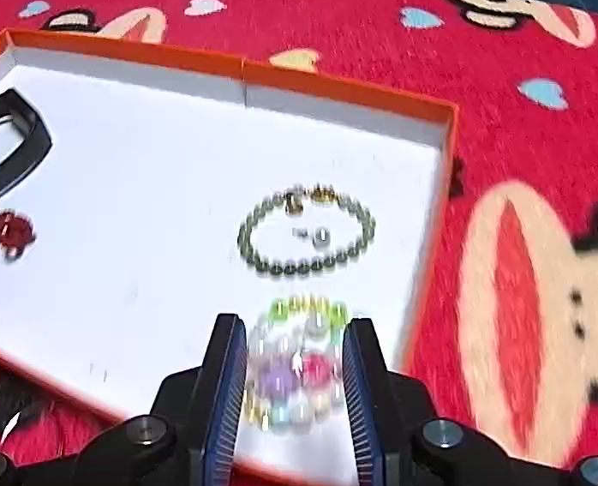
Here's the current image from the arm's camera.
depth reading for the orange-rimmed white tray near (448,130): 26 cm
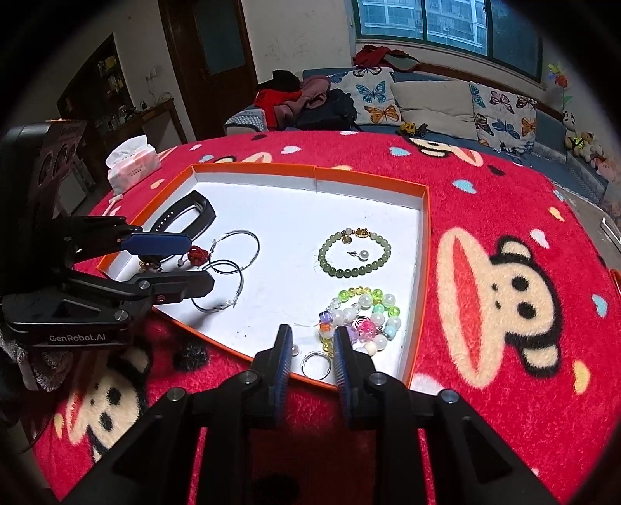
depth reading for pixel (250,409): 7 cm
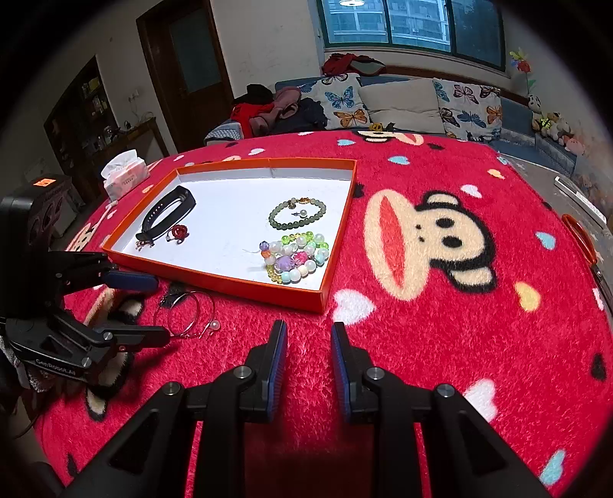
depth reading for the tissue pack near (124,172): 39 cm
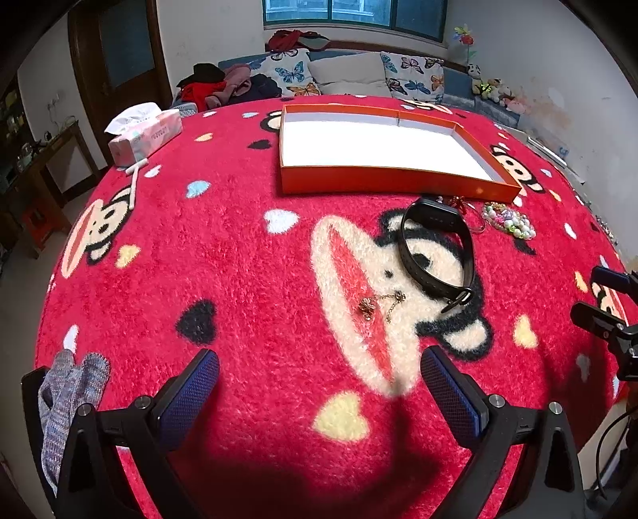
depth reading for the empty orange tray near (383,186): 22 cm
